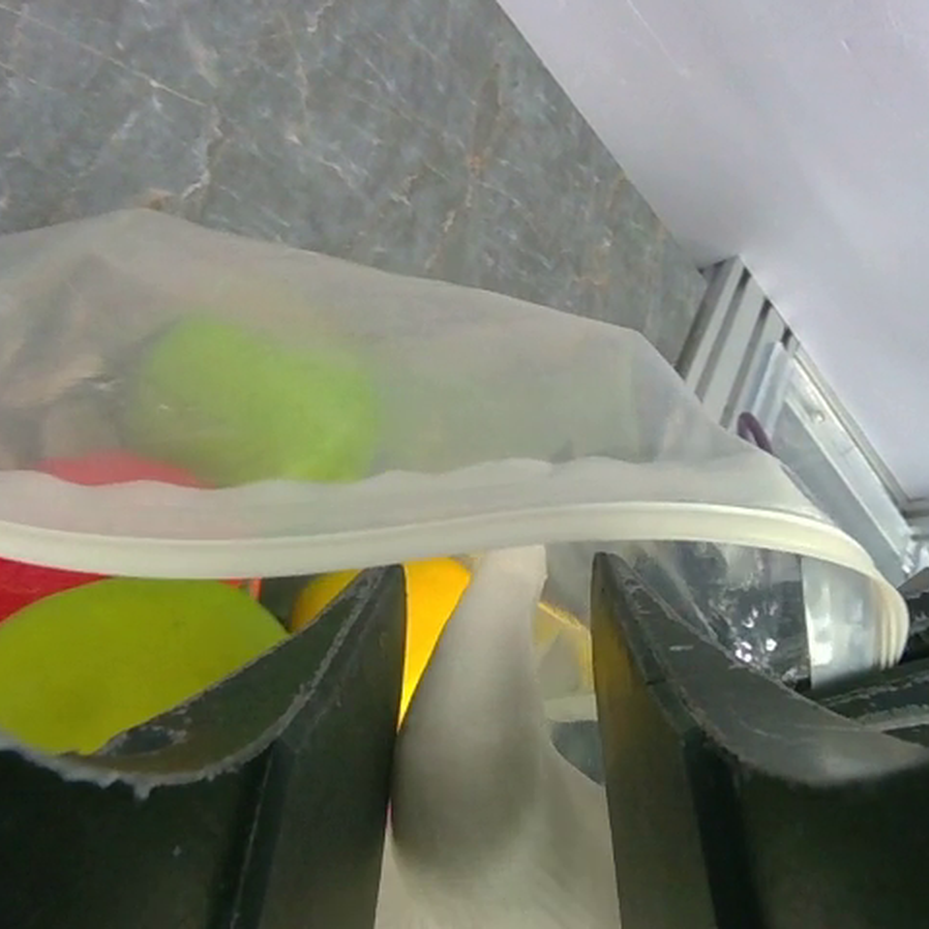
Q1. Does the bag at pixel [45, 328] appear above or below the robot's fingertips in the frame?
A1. above

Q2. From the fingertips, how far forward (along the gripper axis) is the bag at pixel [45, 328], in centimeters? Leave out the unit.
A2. 13.2

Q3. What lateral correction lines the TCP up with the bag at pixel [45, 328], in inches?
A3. left by 5.9

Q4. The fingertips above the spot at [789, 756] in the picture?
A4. yes

